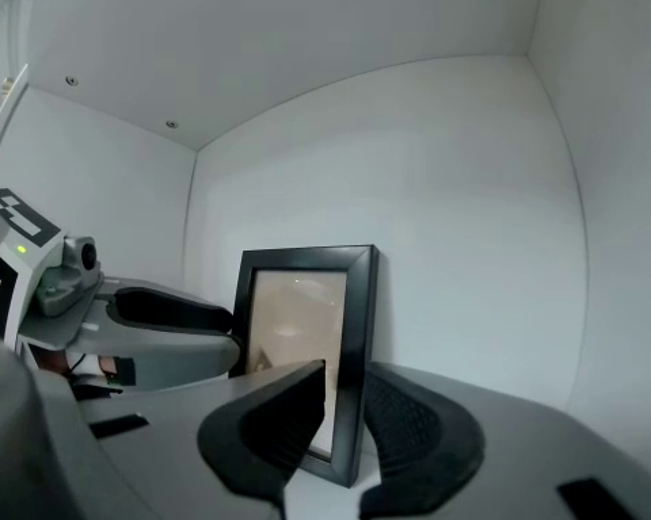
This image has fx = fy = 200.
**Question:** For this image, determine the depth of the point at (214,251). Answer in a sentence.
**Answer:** I'd say 21.2 cm.

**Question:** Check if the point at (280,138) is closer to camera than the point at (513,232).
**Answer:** Nope

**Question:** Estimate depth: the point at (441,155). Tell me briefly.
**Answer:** Around 10.7 cm.

